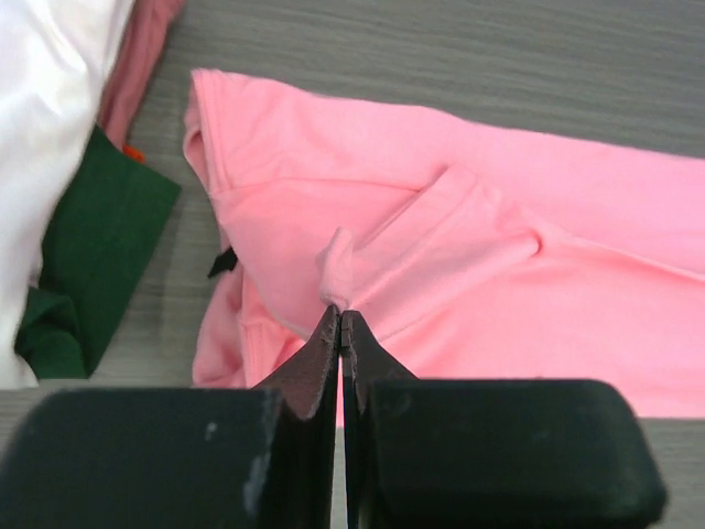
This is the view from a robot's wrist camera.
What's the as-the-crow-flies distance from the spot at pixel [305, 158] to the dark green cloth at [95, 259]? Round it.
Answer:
13 centimetres.
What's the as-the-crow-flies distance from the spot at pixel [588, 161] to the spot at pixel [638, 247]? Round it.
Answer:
7 centimetres.
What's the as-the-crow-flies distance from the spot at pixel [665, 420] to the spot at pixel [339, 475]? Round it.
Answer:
32 centimetres.
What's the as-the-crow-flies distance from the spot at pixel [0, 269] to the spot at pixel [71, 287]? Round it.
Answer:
4 centimetres.
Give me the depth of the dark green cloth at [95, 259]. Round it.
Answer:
20 centimetres.
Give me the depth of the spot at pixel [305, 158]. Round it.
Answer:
26 centimetres.
